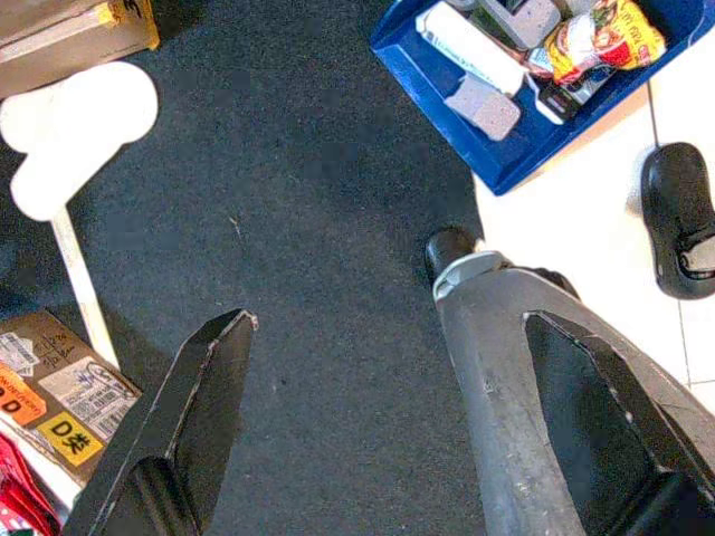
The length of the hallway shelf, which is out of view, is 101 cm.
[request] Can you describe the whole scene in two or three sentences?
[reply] Two black gripper fingers reach in over a dark, carpet-like surface, with a person's grey-clad leg and dark shoe at the right. A blue tray of assorted items sits at the top right, near a black slipper-like item on pale tiles. On the left are cardboard boxes and a white object with rounded lobes and a long, thin handle.
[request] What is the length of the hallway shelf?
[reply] 101 cm
[request] Next, the distance between pixel x=18, y=226 and pixel x=402, y=418. Use a full sentence.
[reply] The segment joining pixel x=18, y=226 and pixel x=402, y=418 has a length of 67.8 cm.
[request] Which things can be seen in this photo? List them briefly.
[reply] Gripper fingers, dark mat, blue tray of items, cardboard boxes, white lobed object with a handle, black slipper-like item, person's leg and shoe, pale tiles, red item
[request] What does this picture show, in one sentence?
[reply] It shows a view down past two black gripper fingers to a dark floor covering surrounded by boxes, a tray of items and a person's leg.
[request] Let me know the depth of the dark mat seen at x=301, y=225. Use a full sentence.
[reply] The z-distance from the camera to the dark mat seen at x=301, y=225 is 65.0 cm.
